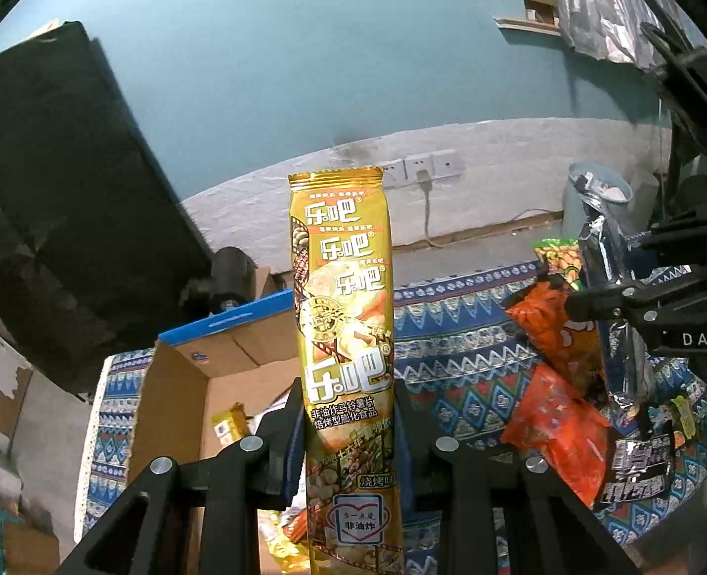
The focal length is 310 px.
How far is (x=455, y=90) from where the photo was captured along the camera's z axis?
667 mm

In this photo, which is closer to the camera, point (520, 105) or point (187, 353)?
point (187, 353)

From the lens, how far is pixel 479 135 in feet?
2.502

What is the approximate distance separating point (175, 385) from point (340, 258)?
341 mm

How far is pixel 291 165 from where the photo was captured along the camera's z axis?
2.609 feet

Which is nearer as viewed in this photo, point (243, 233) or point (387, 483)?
point (387, 483)

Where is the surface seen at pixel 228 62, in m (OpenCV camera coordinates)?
(-0.305, -0.572, 0.559)

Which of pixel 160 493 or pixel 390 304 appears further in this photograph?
pixel 390 304

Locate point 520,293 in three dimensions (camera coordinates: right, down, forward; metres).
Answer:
(0.178, 0.004, 0.289)

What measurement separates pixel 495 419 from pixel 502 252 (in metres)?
0.795

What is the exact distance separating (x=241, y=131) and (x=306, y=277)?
77.8 centimetres

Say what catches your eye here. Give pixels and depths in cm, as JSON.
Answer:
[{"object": "box", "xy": [210, 370], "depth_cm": 39.2}, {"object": "table", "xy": [452, 341], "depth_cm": 35.1}, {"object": "orange bags", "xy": [556, 420], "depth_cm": 22.5}, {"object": "long gold chip packet", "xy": [343, 291], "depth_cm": 10.9}]

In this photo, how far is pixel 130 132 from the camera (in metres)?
0.581

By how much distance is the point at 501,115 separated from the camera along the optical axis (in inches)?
28.03

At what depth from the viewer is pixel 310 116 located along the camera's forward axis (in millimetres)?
702

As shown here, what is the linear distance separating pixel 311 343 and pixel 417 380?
0.796 ft

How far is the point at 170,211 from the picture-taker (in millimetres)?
749

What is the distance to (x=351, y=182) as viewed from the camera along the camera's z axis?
12.4cm
